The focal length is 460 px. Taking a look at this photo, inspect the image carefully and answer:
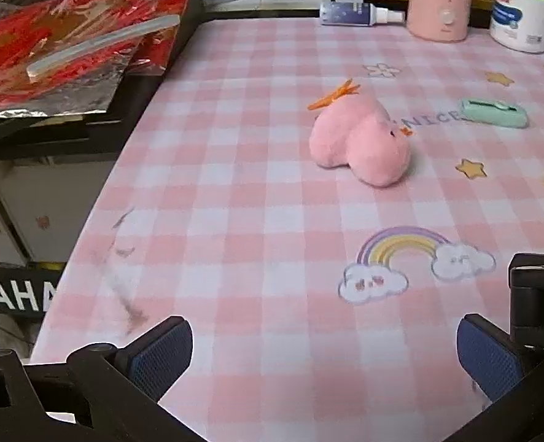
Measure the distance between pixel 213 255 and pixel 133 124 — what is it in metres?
0.21

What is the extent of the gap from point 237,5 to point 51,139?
410 mm

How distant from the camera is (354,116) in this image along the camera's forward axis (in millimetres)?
328

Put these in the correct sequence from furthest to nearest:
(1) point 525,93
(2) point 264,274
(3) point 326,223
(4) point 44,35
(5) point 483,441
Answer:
(4) point 44,35, (1) point 525,93, (3) point 326,223, (2) point 264,274, (5) point 483,441

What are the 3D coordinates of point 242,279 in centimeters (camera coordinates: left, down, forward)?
(1.8, 3.6, 28.4)

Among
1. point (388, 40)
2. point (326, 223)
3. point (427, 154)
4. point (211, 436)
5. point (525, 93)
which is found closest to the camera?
point (211, 436)

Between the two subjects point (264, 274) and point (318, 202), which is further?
point (318, 202)

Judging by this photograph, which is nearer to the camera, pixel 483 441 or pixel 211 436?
pixel 483 441

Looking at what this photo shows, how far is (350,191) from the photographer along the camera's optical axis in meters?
0.34

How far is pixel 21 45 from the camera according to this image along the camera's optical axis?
1.607 feet

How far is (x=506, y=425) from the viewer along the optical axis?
0.211ft

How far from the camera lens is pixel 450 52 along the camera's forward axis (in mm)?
534

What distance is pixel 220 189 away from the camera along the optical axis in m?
0.35

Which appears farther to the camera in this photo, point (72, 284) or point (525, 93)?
point (525, 93)

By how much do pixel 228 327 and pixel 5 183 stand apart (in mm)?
972

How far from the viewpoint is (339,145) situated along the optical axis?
0.34 metres

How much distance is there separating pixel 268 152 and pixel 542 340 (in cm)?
31.3

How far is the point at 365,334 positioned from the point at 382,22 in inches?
19.50

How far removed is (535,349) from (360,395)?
14.6 cm

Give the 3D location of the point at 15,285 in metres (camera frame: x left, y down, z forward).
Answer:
(0.515, 0.127, 0.810)

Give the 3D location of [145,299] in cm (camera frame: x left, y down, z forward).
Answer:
(7.9, 4.8, 27.6)

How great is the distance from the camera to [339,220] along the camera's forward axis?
0.32 metres

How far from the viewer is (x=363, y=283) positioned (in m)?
0.28
